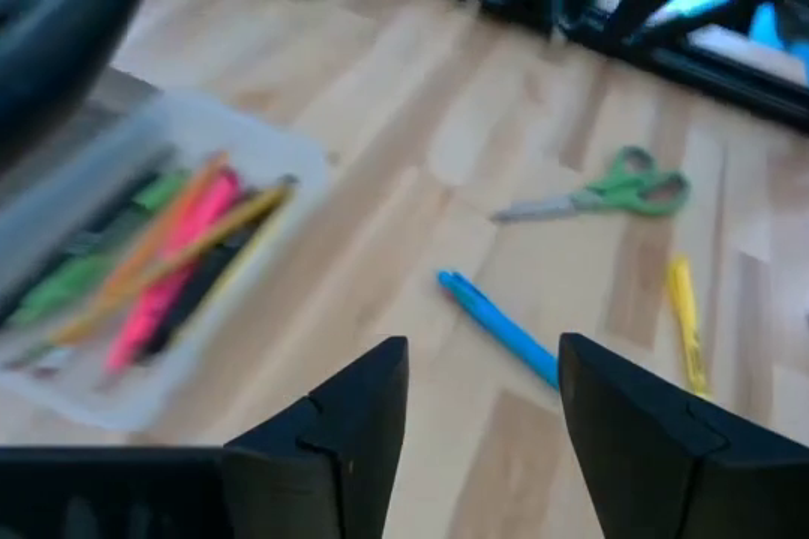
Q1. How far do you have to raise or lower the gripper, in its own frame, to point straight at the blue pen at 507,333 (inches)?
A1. Down by 3.5 inches

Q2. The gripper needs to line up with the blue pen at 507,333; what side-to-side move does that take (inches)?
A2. Right by 1.2 inches

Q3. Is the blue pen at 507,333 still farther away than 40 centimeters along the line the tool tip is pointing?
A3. No

